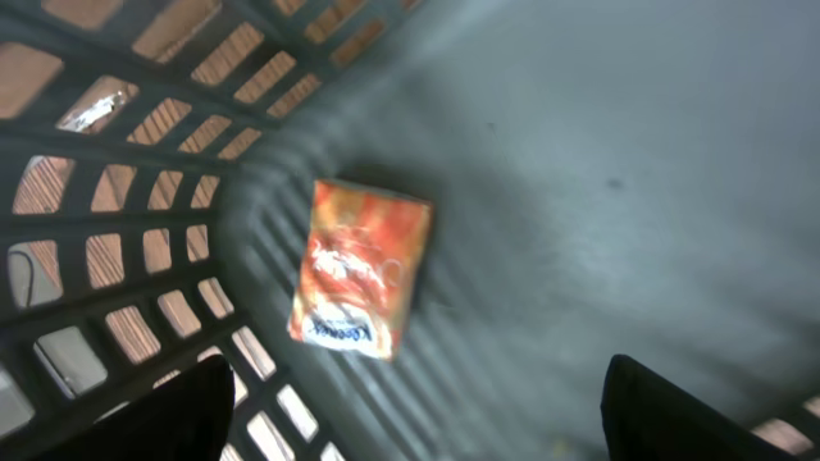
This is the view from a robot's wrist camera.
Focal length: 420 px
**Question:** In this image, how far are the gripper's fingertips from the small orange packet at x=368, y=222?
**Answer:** 8.7 centimeters

